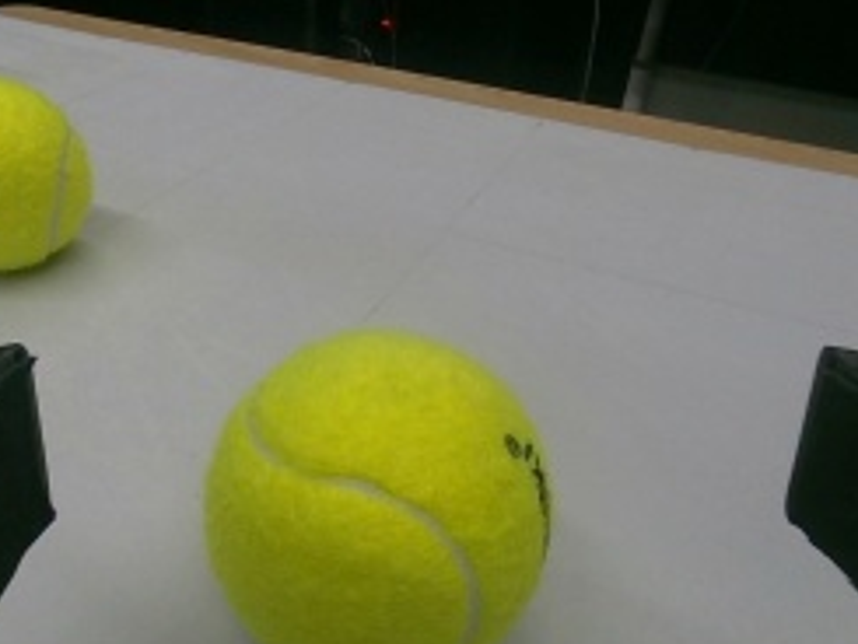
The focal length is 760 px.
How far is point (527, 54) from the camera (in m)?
1.617
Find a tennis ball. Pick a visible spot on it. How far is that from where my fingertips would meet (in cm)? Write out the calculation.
Where the fingertips would meet: pixel (412, 394), depth ≈ 11.2 cm
Tennis ball: pixel (376, 491), depth ≈ 11.7 cm
Ahead = object depth - fingertip depth = 11.7 - 11.2 = 0.5 cm
Right of the fingertips ≈ -0.5 cm
Down from the fingertips ≈ 1.5 cm
Distance = sqrt(ahead^2 + right^2 + down^2) = sqrt(0.5^2 + (-0.5)^2 + 1.5^2) = 1.7 cm
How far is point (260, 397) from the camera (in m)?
0.136
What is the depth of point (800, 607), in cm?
17.0
